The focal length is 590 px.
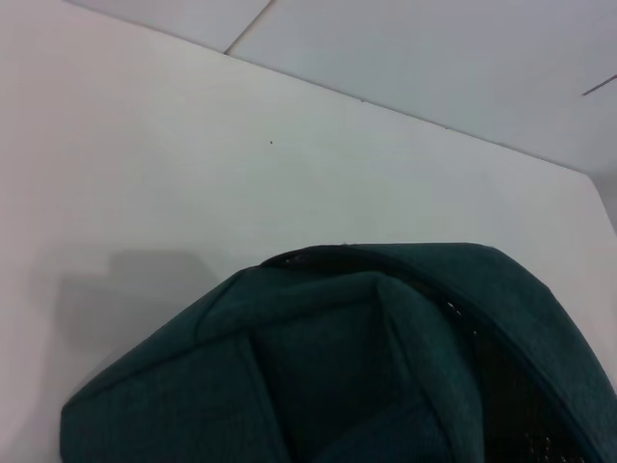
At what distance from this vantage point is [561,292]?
0.646 m

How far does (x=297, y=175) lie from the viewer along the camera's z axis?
43.4cm

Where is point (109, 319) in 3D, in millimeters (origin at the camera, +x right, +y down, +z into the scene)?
(-95, 42, 291)

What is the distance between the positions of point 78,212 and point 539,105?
0.495 metres

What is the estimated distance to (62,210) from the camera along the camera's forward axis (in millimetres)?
297

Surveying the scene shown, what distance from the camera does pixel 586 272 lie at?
71.4 cm

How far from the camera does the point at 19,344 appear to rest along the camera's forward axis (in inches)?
10.19

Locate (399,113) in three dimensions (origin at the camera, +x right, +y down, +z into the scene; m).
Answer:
(0.094, -0.118, 0.572)

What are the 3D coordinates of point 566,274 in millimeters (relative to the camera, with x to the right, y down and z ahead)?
(300, 46, 675)

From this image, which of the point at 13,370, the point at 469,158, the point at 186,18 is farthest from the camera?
the point at 469,158

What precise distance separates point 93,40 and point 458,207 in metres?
0.364

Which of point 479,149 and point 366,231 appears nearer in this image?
point 366,231

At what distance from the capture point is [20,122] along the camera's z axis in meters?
0.302

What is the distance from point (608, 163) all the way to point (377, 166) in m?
0.477

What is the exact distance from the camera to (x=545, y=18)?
1.553 feet

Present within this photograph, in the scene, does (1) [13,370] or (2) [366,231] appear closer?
(1) [13,370]

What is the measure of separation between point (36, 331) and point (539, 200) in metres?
0.604

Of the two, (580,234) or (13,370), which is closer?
(13,370)

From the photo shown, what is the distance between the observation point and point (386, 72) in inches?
19.81

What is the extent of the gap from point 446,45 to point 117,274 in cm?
32.9

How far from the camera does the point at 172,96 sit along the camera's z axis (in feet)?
1.248

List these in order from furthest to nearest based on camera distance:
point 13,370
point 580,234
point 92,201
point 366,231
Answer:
point 580,234 > point 366,231 > point 92,201 > point 13,370

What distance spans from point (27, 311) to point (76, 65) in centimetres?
15.1
